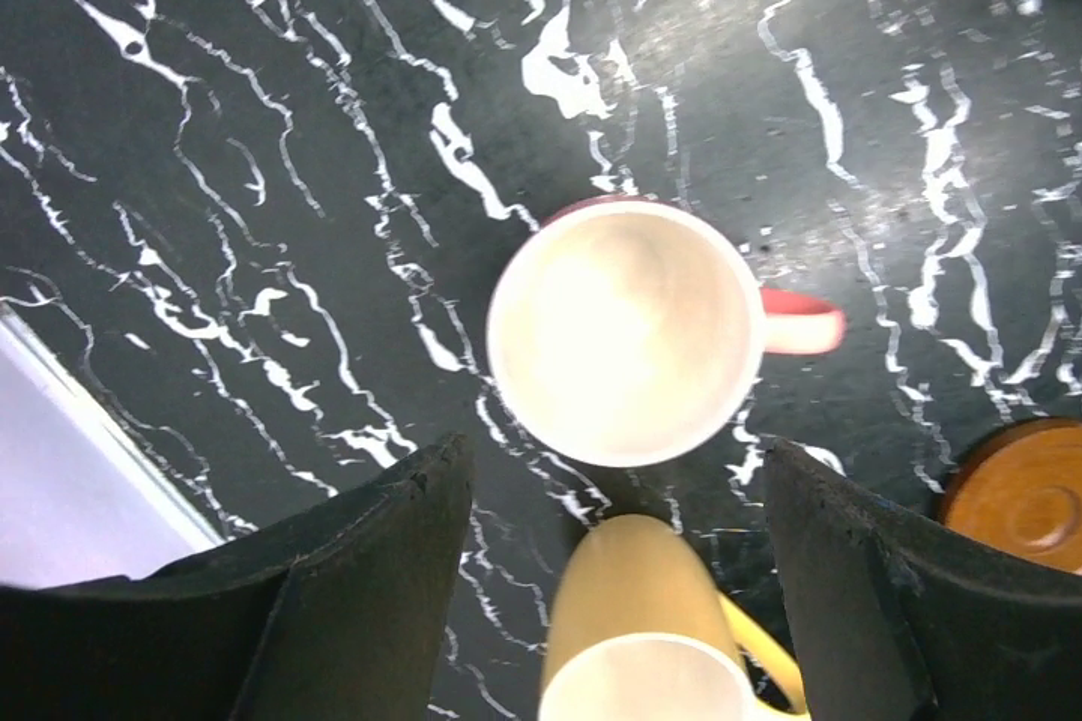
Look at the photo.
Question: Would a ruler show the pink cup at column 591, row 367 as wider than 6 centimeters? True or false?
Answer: True.

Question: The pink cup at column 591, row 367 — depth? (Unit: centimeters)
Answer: I'd estimate 22.9 centimeters.

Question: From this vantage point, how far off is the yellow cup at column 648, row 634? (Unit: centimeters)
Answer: That's 22.9 centimeters.

